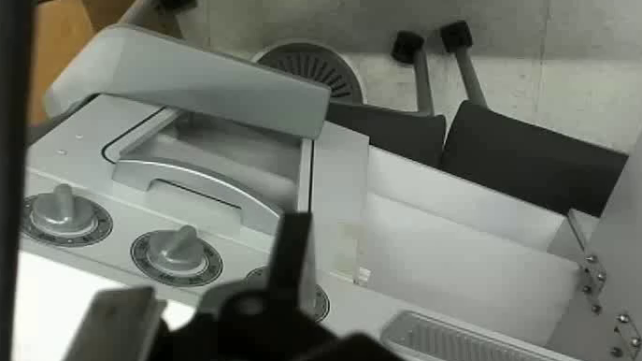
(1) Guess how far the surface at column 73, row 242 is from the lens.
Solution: Roughly 0.430 m from the viewpoint.
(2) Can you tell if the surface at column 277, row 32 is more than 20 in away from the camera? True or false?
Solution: True
